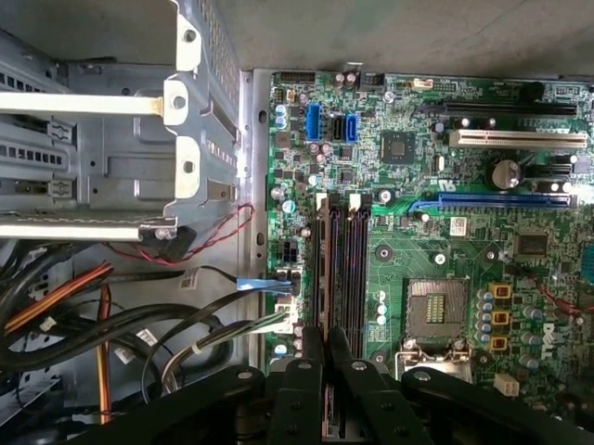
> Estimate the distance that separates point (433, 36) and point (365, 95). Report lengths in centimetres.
5.7 centimetres
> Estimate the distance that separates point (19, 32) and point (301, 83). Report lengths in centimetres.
15.5 centimetres
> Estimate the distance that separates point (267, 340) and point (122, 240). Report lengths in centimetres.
15.8 centimetres
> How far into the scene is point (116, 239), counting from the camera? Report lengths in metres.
0.115 metres
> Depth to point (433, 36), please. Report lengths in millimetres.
194 millimetres
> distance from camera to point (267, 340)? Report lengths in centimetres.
25.0 centimetres
